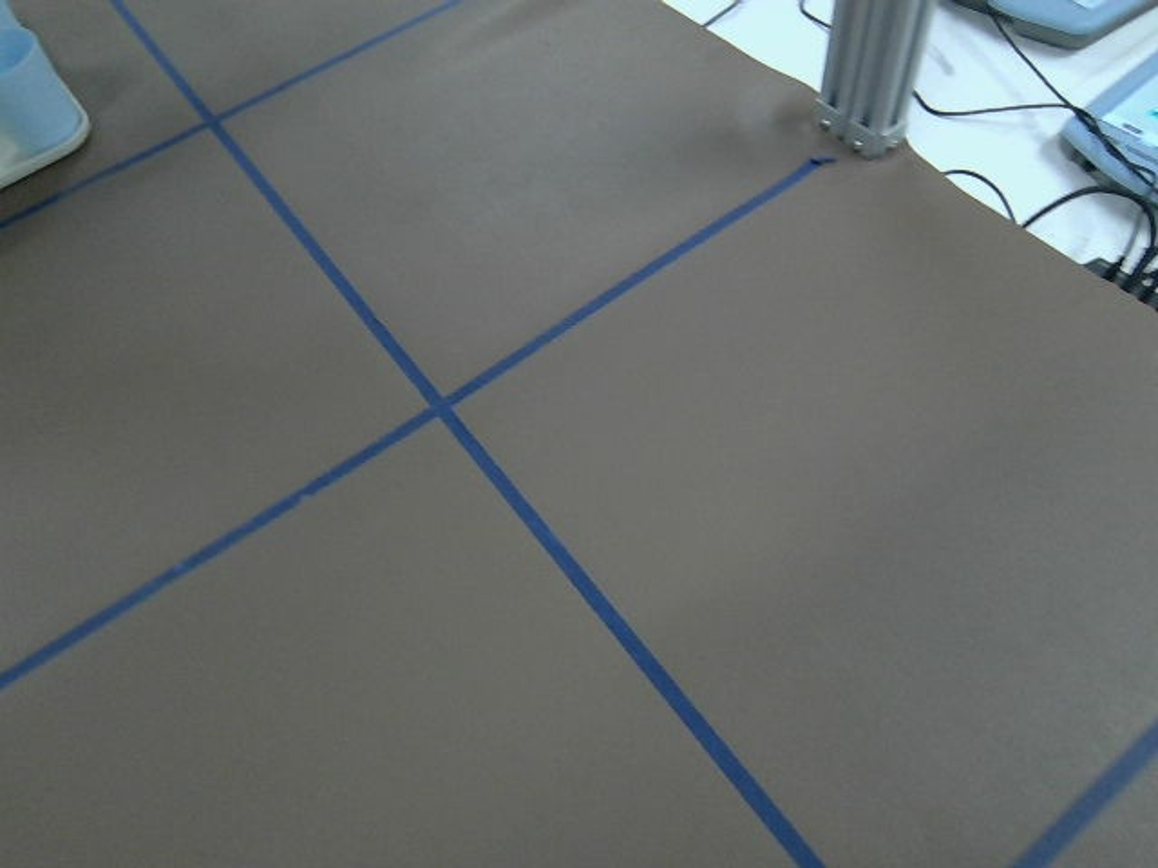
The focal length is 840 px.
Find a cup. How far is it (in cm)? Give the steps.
Position in the image: (42, 116)
Edge pixels: (41, 46), (41, 152)
Apparent size = 152 - 46 = 106 px
Physical size: about 8.7 cm
Depth = focal length * physical size / apparent size = 840 * 8.7 / 106 = 68.9 cm
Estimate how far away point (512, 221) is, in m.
0.64
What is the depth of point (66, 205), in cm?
70.2
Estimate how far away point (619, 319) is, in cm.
57.6
